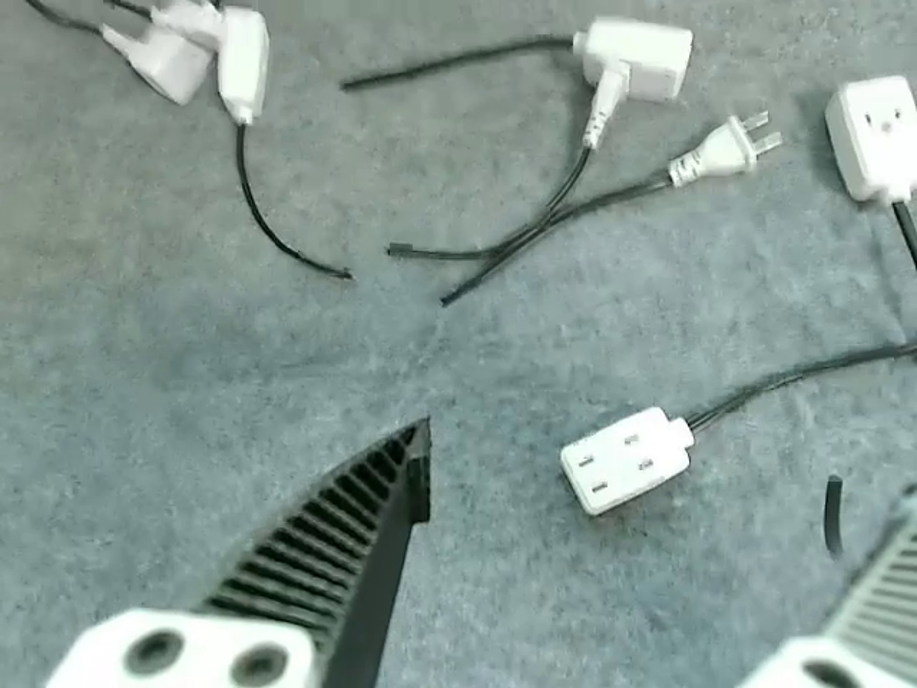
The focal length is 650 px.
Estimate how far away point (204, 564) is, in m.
0.317
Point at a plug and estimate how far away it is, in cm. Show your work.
Location: (616, 465)
Opposite edges: (571, 486), (688, 428)
Apparent size = √((688 - 571)² + (486 - 428)²) = 131 px
Real size ≈ 5.7 cm
Distance = focal length · real size / apparent size = 650 · 5.7 / 131 = 28.3 cm
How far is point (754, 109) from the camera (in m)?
0.320
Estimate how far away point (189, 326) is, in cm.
34.9
